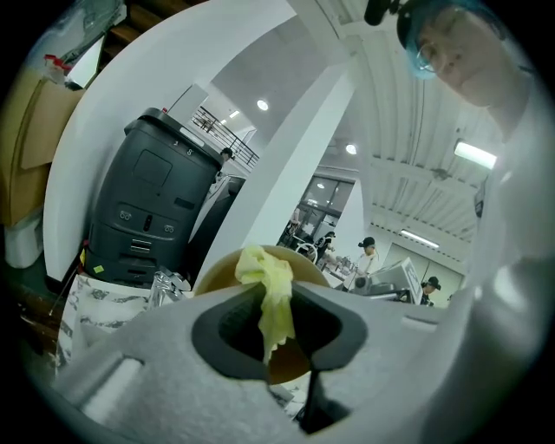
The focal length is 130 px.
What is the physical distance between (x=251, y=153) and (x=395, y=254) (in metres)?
7.17

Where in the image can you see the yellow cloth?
(267,269)

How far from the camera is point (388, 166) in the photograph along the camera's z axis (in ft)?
5.65

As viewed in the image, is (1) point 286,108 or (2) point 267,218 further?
(1) point 286,108

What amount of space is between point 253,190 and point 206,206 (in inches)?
28.35

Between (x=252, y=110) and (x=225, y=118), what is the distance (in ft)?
3.83

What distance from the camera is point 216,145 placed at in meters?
4.59

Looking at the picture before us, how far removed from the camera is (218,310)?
6.1cm

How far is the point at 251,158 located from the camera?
18.602 ft

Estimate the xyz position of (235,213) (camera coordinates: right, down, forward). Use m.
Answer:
(-0.210, -0.031, 0.635)

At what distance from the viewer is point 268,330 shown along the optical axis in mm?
89

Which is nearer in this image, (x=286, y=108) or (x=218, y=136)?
(x=286, y=108)

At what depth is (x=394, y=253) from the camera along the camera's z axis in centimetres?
362.3

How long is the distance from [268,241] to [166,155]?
0.63 metres

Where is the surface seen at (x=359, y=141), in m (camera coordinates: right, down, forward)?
(1.228, -1.174, 1.605)

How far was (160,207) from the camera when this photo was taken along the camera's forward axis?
510 mm

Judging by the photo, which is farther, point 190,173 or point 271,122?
point 271,122

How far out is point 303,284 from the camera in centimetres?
9.6
